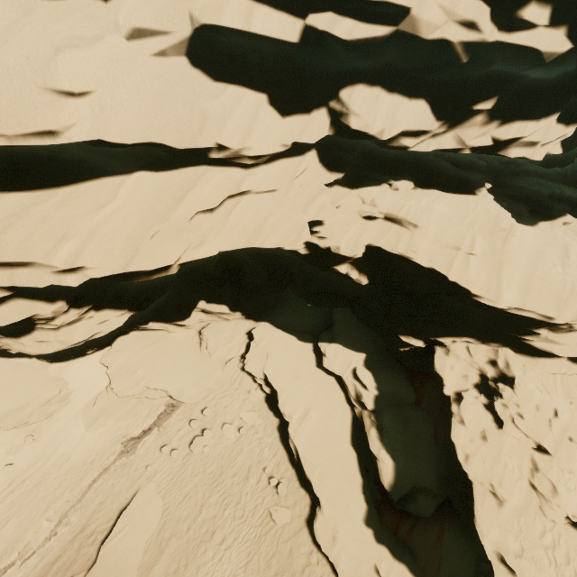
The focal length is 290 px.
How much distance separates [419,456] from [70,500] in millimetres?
17364

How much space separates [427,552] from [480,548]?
190 centimetres

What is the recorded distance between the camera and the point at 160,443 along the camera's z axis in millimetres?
16047

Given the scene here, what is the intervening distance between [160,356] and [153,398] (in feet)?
8.78

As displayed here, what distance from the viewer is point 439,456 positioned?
12.8 meters

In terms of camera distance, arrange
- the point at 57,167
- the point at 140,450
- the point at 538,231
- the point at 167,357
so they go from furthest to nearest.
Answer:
the point at 167,357, the point at 140,450, the point at 538,231, the point at 57,167

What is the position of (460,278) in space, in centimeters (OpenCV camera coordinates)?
(608, -37, 1022)

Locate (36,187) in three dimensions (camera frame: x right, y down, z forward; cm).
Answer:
(-698, -278, 799)

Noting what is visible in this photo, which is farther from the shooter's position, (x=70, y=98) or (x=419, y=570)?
(x=419, y=570)

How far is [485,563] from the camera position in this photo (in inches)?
408

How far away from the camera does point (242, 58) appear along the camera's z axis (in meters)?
8.27

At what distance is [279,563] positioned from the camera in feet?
38.4

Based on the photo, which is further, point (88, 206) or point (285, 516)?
point (285, 516)

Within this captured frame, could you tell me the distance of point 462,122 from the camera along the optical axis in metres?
9.62

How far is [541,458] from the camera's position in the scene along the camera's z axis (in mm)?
10094

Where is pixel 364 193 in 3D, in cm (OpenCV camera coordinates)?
(310, -387, 1173)

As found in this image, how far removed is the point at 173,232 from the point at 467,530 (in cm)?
1499

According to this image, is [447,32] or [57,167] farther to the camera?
[57,167]

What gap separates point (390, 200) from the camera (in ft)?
36.9

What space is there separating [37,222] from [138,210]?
2.50 m

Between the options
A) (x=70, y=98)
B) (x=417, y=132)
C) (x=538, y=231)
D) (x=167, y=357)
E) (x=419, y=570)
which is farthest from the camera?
(x=167, y=357)

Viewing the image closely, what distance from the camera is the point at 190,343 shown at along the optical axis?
2023 cm

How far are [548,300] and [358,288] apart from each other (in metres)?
7.02
